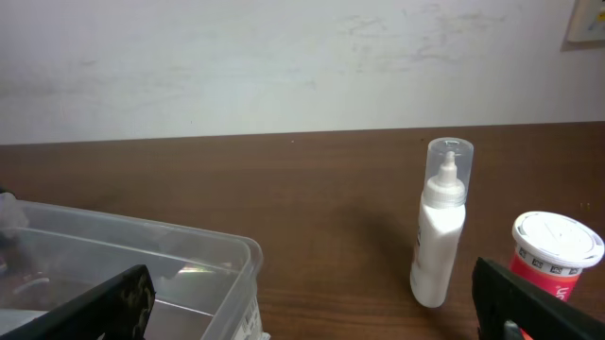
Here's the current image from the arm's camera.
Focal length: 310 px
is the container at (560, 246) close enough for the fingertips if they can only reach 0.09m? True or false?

false

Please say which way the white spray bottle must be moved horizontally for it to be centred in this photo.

left

